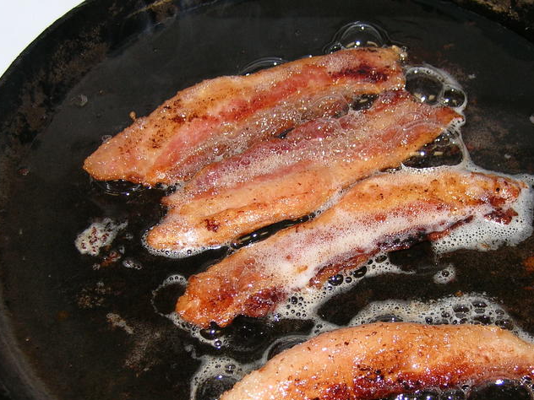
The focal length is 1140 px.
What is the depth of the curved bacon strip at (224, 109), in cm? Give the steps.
Endpoints: (91, 177), (398, 48)
True size ≈ 13.3 cm
Size in pixels = √((398 - 91)² + (177 - 48)²) = 333 px
Distance from the camera = focal length × true size / size in pixels = 1140 × 13.3 / 333 = 45.5 cm
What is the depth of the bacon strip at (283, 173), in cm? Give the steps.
Endpoints: (146, 243), (452, 110)
True size ≈ 12.9 cm
Size in pixels = √((452 - 146)² + (243 - 110)²) = 334 px
Distance from the camera = focal length × true size / size in pixels = 1140 × 12.9 / 334 = 44.0 cm
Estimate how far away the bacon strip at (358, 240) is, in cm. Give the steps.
Endpoints: (176, 312), (523, 181)
True size ≈ 13.8 cm
Size in pixels = √((523 - 176)² + (312 - 181)²) = 371 px
Distance from the camera = focal length × true size / size in pixels = 1140 × 13.8 / 371 = 42.4 cm
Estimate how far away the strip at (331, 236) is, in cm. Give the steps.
Endpoints: (176, 314), (526, 183)
True size ≈ 13.9 cm
Size in pixels = √((526 - 176)² + (314 - 183)²) = 374 px
Distance from the camera = focal length × true size / size in pixels = 1140 × 13.9 / 374 = 42.4 cm
